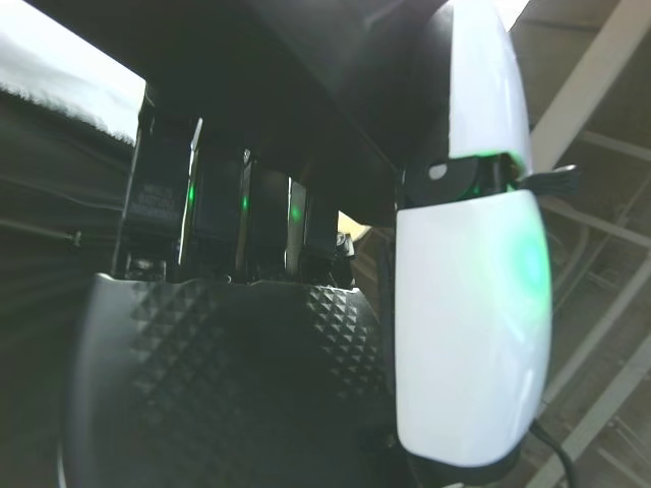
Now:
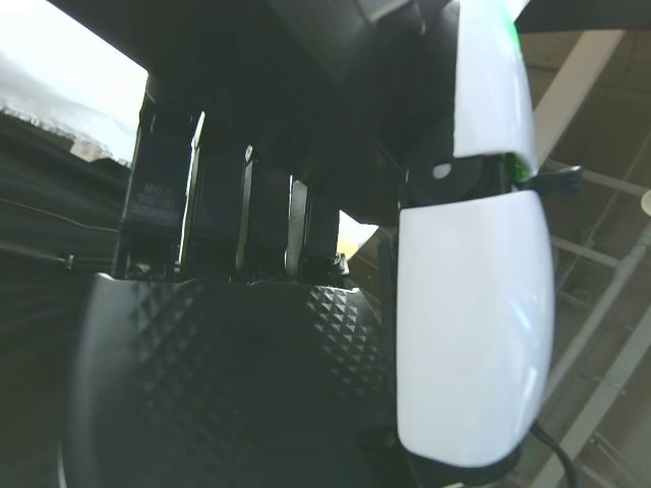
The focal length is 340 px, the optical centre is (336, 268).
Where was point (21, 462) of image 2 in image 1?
[32, 433]
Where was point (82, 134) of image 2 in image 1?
[75, 106]
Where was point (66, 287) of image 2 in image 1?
[75, 263]
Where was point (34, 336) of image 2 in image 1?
[43, 311]
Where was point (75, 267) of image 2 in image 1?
[83, 244]
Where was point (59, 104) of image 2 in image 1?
[48, 75]
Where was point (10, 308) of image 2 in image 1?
[19, 284]
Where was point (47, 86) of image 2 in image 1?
[34, 56]
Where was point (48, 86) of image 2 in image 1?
[35, 56]
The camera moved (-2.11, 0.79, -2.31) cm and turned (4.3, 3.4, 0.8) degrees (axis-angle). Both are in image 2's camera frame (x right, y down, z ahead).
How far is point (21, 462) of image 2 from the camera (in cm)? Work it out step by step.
In image 1: (32, 433)
Lens distortion: too large to triangulate
Depth by eye ≈ 39.2 cm
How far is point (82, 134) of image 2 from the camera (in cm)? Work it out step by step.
In image 1: (75, 106)
Lens distortion: too large to triangulate
Depth by eye ≈ 39.2 cm
